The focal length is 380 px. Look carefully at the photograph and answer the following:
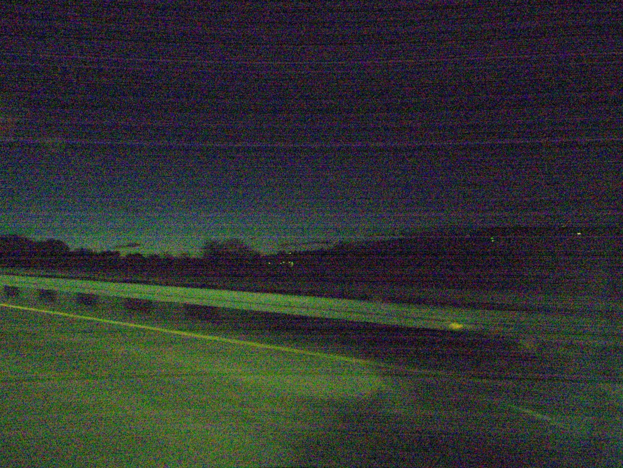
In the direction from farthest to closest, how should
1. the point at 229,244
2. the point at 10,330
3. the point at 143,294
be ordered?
the point at 229,244, the point at 143,294, the point at 10,330

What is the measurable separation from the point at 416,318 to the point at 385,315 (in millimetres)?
21012

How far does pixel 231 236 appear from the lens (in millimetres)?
44202

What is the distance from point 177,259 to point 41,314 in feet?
93.3

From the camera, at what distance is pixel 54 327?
22.2 ft

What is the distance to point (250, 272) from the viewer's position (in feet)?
142

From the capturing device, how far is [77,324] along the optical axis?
7.00 metres

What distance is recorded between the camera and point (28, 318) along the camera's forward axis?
7562 millimetres

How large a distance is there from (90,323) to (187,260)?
3023cm

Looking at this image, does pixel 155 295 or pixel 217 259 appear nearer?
pixel 155 295

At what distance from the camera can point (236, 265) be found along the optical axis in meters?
42.2

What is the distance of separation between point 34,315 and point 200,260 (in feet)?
107

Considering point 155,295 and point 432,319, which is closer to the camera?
point 155,295

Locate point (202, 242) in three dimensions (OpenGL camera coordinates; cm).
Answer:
(-1302, -105, -4445)

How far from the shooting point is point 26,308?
8.78 m

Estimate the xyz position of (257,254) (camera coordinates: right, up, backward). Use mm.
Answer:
(-6906, -2485, -47896)

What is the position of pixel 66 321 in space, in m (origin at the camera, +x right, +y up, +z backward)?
(-4.84, -1.66, -7.25)

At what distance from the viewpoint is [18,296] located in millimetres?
10966

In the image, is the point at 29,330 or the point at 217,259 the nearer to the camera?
the point at 29,330

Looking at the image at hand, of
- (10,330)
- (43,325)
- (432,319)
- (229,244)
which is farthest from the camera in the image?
(432,319)

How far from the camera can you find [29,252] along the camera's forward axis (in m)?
29.6

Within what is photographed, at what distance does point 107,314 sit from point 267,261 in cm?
4057

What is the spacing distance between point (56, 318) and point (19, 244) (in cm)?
2905
